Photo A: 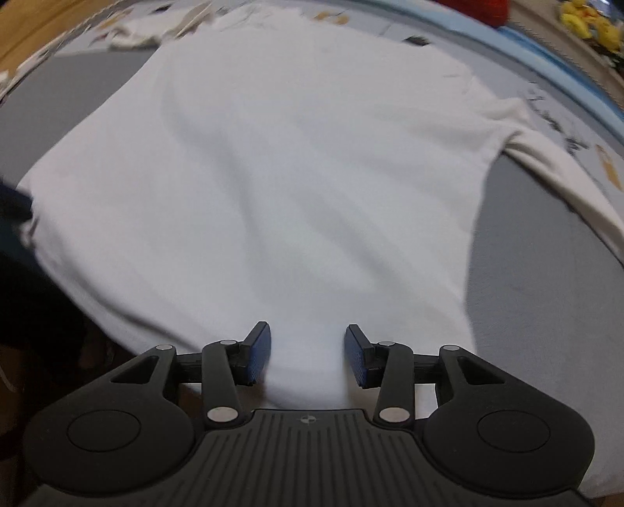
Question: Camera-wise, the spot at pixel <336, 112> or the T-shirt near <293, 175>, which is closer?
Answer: the T-shirt near <293, 175>

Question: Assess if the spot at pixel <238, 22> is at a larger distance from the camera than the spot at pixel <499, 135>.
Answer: yes

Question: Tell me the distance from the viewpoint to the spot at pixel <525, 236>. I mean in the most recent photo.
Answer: 24.8cm

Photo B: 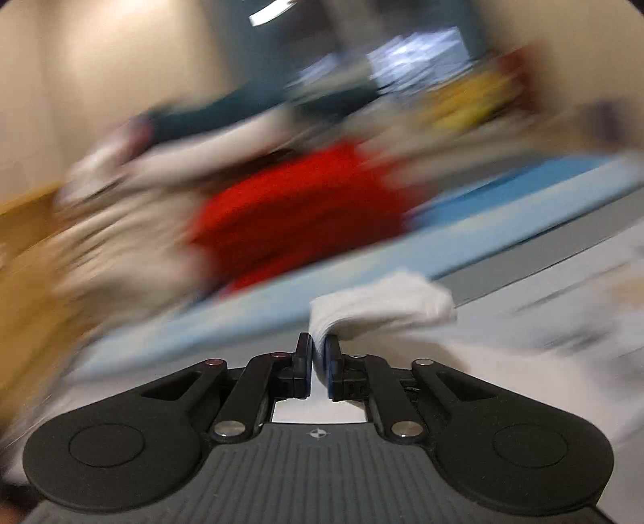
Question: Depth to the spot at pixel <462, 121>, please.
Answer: 103.1cm

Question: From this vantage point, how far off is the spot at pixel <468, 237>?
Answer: 55.5cm

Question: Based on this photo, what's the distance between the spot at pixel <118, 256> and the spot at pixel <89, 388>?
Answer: 37.9cm

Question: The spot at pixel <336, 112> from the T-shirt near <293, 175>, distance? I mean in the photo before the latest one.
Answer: 10.7cm

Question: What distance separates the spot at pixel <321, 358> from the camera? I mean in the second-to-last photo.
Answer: 15.1cm

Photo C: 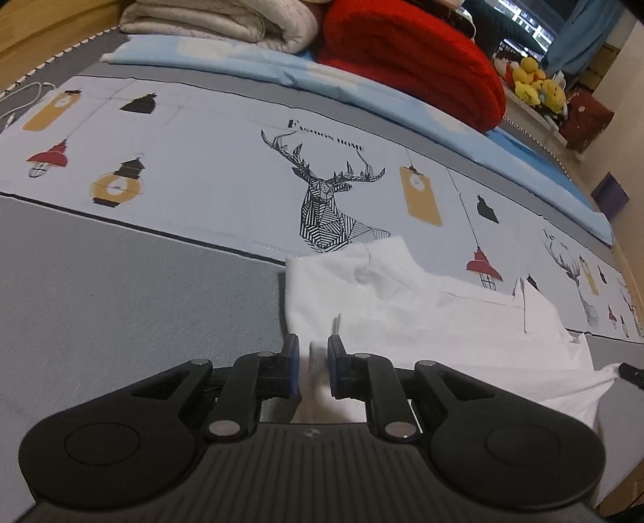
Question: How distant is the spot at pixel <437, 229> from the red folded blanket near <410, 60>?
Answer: 51.5cm

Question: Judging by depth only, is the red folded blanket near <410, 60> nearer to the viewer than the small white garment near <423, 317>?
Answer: no

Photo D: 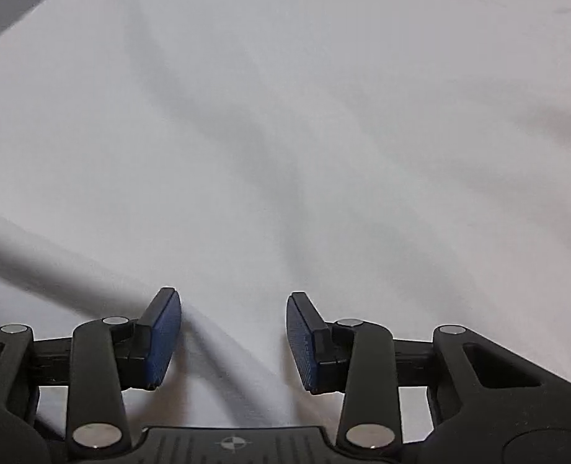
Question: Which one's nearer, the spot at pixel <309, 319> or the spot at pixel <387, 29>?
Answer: the spot at pixel <309, 319>

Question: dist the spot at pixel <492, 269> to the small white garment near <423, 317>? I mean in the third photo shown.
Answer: 20.4cm

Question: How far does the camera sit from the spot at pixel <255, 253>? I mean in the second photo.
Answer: 72.0cm

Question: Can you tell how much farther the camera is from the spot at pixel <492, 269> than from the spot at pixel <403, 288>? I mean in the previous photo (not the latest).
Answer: 11.3cm

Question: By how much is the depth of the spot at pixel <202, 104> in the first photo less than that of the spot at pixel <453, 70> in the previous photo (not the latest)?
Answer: 32.0cm

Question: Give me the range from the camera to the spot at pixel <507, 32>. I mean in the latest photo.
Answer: 34.7cm

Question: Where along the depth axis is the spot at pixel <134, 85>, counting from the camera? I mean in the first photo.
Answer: 29.3cm

